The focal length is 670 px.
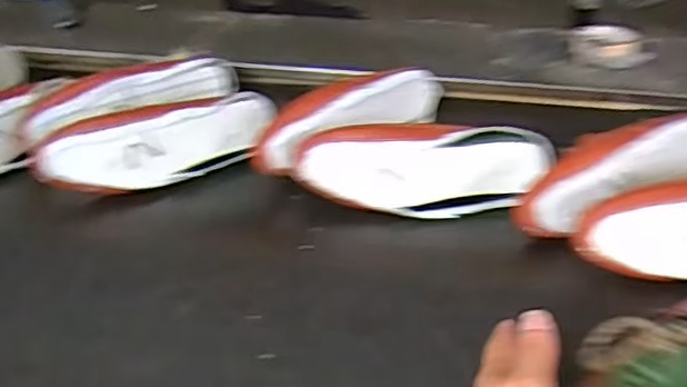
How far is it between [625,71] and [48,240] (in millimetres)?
784

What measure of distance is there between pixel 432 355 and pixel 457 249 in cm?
15.1

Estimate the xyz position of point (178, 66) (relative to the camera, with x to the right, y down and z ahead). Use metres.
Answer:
(-0.225, -0.174, 0.915)

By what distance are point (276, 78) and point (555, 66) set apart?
0.41 metres

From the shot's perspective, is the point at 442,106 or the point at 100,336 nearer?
the point at 100,336

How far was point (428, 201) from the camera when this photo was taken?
28.33 inches

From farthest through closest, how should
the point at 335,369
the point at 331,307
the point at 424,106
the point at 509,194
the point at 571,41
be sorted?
1. the point at 571,41
2. the point at 424,106
3. the point at 509,194
4. the point at 331,307
5. the point at 335,369

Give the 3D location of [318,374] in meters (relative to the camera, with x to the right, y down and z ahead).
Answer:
(-0.021, 0.152, 0.565)

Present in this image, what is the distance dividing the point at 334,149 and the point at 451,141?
13.1 cm

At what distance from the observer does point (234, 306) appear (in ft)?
2.05

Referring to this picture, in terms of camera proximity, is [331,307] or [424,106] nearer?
[331,307]

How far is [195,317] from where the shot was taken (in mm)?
617

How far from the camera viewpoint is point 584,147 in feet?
2.37

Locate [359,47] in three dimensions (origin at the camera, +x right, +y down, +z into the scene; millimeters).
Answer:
(25, -228, 1045)

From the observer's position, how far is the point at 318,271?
25.81 inches

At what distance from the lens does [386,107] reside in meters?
0.88

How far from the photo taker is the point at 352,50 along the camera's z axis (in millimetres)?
1039

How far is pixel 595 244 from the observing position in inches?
24.93

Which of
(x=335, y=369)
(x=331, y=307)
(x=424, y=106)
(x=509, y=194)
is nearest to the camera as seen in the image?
(x=335, y=369)

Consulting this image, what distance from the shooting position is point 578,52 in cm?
98.1

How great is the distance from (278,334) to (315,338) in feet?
0.11

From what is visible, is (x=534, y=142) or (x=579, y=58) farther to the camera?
(x=579, y=58)

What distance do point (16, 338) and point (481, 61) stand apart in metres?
0.72
